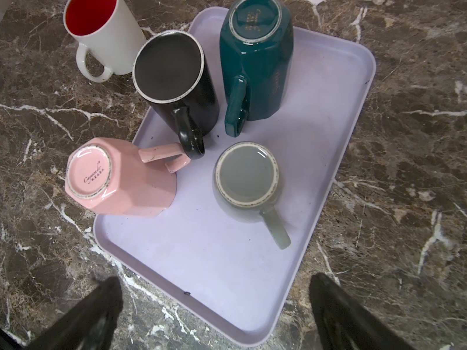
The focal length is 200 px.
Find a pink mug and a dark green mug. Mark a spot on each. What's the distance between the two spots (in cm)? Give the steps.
Pink mug: at (116, 181), depth ≈ 17.5 cm
Dark green mug: at (256, 29), depth ≈ 17.2 cm
Gap in the image plane ≈ 17.7 cm
Depth gap = 17.5 − 17.2 = 0.3 cm
Distance = √(gap in the image plane² + depth gap²) = √(17.7² + 0.3²) = 17.7 cm
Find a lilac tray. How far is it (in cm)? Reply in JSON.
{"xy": [208, 255], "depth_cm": 25.6}
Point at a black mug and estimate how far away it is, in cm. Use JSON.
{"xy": [171, 77], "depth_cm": 20.0}
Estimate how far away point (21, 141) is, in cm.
35.0
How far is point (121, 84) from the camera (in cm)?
33.2
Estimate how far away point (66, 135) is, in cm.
33.4
